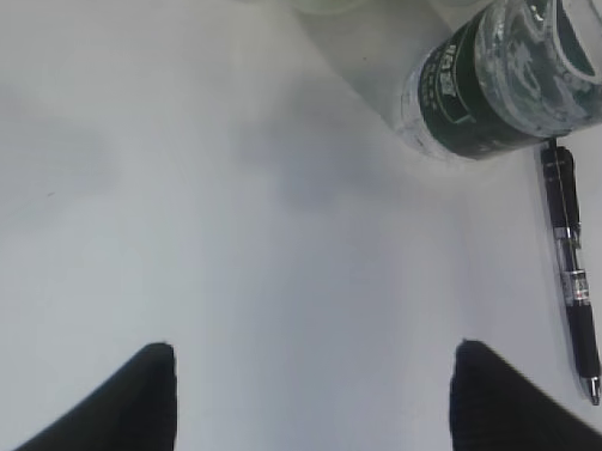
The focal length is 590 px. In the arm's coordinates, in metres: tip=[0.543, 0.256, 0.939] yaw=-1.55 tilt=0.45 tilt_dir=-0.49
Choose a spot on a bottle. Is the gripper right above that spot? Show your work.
Bottle: at (584, 38)
Where the gripper would land: (233, 302)
Error right in the picture ≈ 0.086 m
Error up in the picture ≈ 0.087 m
Picture right, in the arm's axes = (cos(yaw), sin(yaw)) = (cos(-1.55), sin(-1.55)) = (0.021, -1.000)
Picture up, in the arm's axes = (-sin(yaw), cos(yaw)) = (1.000, 0.021)
Move = error right × picture right + error up × picture up = 0.086 × (0.021, -1.000) + 0.087 × (1.000, 0.021) = (0.089, -0.084) m
New position = tip + move = (0.543, 0.256) + (0.089, -0.084) = (0.632, 0.172) m
Length of the move = √(0.089² + (-0.084)²) = 0.122 m
Lined up (within 0.02 m)? 0.122 ≥ 0.02, so no
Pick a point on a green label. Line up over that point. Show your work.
Green label: at (460, 116)
Where the gripper would land: (233, 302)
Error right in the picture ≈ 0.083 m
Error up in the picture ≈ 0.079 m
Picture right, in the arm's axes = (cos(yaw), sin(yaw)) = (cos(-1.55), sin(-1.55)) = (0.021, -1.000)
Picture up, in the arm's axes = (-sin(yaw), cos(yaw)) = (1.000, 0.021)
Move = error right × picture right + error up × picture up = 0.083 × (0.021, -1.000) + 0.079 × (1.000, 0.021) = (0.081, -0.081) m
New position = tip + move = (0.543, 0.256) + (0.081, -0.081) = (0.624, 0.175) m
Length of the move = √(0.081² + (-0.081)²) = 0.115 m
Lined up before moving (within 0.02 m)? 0.115 ≥ 0.02, so no
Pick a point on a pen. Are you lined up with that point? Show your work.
Pen: at (558, 162)
Where the gripper would land: (233, 302)
Error right in the picture ≈ 0.169 m
Error up in the picture ≈ 0.072 m
Picture right, in the arm's axes = (cos(yaw), sin(yaw)) = (cos(-1.55), sin(-1.55)) = (0.021, -1.000)
Picture up, in the arm's axes = (-sin(yaw), cos(yaw)) = (1.000, 0.021)
Move = error right × picture right + error up × picture up = 0.169 × (0.021, -1.000) + 0.072 × (1.000, 0.021) = (0.076, -0.167) m
New position = tip + move = (0.543, 0.256) + (0.076, -0.167) = (0.619, 0.089) m
Length of the move = √(0.076² + (-0.167)²) = 0.183 m
Lined up (within 0.02 m)? 0.183 ≥ 0.02, so no
